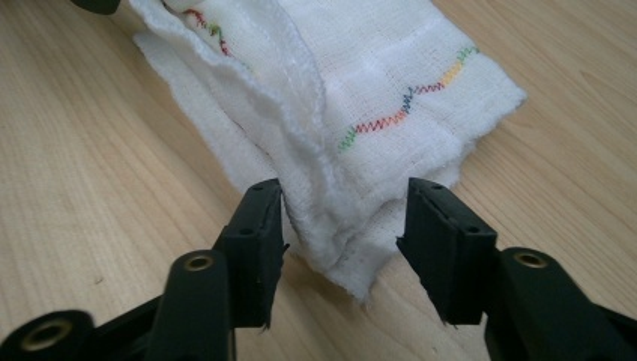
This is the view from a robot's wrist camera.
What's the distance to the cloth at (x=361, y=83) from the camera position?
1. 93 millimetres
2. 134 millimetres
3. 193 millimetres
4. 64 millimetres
2. 134 millimetres
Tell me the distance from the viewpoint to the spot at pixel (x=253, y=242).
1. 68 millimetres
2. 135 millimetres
1. 68 millimetres
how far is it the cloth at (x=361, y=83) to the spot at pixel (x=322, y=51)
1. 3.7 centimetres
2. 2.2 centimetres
2. 2.2 centimetres
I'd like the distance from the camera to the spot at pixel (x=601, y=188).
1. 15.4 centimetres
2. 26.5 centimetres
1. 15.4 centimetres
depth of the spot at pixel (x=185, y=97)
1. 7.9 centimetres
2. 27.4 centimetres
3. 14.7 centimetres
3. 14.7 centimetres
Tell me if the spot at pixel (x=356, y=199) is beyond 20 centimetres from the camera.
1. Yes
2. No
2. No
